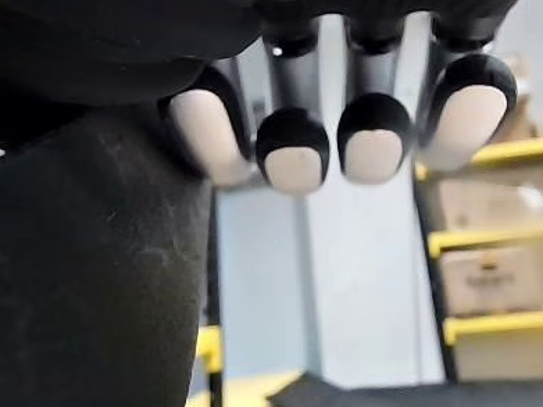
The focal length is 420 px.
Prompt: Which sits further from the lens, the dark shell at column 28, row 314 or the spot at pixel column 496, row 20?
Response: spot at pixel column 496, row 20

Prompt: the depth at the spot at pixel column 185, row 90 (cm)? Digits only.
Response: 8.7

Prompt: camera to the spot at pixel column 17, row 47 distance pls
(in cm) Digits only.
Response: 5.7

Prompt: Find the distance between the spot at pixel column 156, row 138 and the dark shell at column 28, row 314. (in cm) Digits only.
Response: 4.5

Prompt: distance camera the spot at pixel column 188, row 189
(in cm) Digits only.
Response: 9.1

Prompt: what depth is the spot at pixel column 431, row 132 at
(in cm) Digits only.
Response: 10.1

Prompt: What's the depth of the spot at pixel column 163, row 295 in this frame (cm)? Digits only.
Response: 7.4

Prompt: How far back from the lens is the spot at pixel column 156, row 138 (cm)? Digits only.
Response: 9.0

